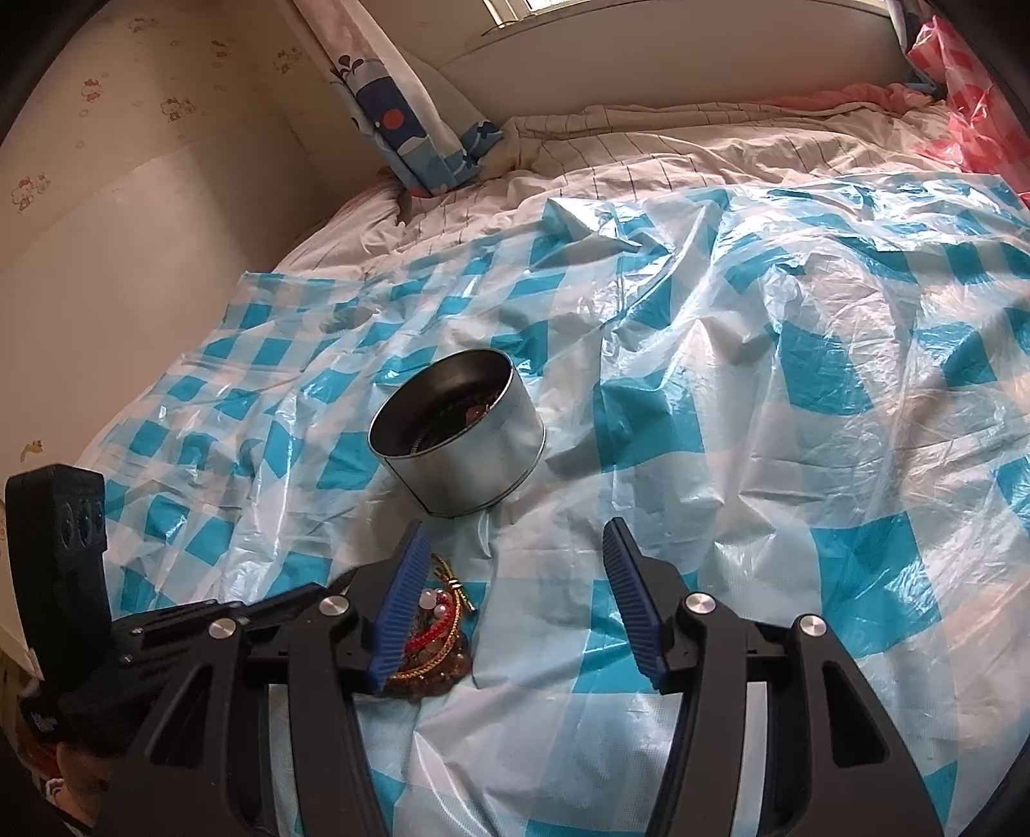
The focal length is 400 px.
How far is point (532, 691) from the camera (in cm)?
13.3
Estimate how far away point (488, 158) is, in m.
0.829
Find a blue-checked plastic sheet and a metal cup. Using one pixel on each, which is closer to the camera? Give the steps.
Blue-checked plastic sheet: pixel (792, 382), depth ~ 15.1 cm
Metal cup: pixel (491, 443), depth ~ 20.3 cm
Comparison: 15.1 < 20.3
Closer: blue-checked plastic sheet
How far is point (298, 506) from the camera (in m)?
0.277
